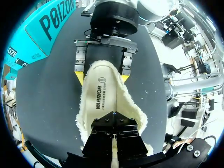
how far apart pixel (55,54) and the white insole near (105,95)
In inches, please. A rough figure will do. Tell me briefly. The distance is about 8 in.
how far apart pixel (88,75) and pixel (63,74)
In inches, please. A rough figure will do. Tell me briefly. The distance is about 3 in.
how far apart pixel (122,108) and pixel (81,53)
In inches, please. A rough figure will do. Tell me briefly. The distance is about 5 in.
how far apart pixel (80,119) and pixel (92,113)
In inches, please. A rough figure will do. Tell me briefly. The distance is about 3 in.
